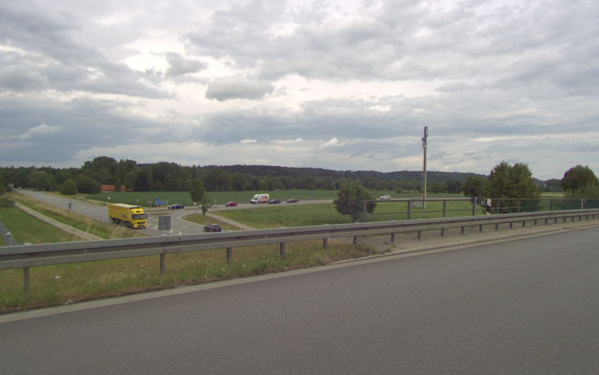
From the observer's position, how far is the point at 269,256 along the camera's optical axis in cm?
884

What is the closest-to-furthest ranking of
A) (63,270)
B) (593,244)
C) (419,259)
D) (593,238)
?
(63,270), (419,259), (593,244), (593,238)

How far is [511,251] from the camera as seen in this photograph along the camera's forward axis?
10.7 meters

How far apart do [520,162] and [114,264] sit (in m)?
65.2

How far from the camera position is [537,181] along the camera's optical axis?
61139 millimetres

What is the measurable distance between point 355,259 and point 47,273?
20.8 ft

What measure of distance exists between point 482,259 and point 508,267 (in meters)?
1.21

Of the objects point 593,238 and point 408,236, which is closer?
point 408,236

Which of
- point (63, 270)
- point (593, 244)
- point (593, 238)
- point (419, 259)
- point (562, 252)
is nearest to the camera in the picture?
point (63, 270)

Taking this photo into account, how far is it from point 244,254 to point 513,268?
5782mm

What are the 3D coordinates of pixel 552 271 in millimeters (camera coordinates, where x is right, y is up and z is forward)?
(4938, -1584, 7971)

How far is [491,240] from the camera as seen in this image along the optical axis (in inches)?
523

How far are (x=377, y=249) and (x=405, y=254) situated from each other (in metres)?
0.69

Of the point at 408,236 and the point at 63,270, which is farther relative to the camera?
the point at 408,236

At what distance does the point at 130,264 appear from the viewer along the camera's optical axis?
29.2ft

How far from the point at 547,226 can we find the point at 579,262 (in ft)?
32.7

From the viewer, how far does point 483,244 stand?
480 inches

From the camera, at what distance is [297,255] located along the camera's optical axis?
891cm

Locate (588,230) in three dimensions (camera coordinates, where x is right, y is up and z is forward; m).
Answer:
(12.19, -1.74, 17.27)

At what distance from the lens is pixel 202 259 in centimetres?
927

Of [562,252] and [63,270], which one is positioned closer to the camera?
[63,270]

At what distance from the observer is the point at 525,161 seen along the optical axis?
202ft

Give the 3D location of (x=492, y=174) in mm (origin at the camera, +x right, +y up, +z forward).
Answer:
(31197, 1955, 66035)
